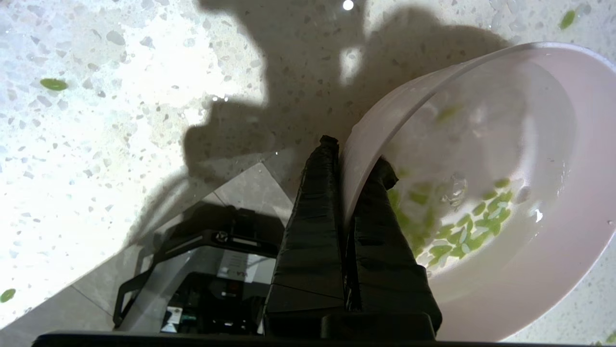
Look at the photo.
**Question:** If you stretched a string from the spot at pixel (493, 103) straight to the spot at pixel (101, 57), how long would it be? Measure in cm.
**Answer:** 16.8 cm or so.

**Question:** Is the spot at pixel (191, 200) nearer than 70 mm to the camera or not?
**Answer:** no

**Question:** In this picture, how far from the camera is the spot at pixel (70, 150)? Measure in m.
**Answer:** 0.131 m, roughly.

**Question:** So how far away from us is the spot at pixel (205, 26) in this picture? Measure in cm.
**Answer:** Its depth is about 12.6 cm.

